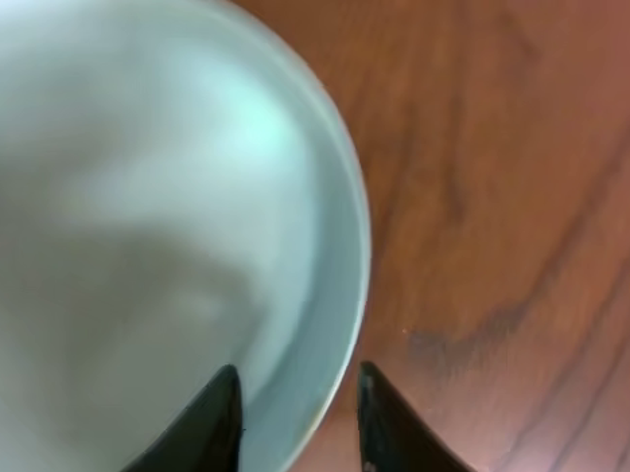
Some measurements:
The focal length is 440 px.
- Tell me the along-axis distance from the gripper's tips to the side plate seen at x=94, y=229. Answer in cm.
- That'd be 6.5cm.
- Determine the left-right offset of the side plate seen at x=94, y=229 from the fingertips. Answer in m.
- 0.067m to the left, more or less.
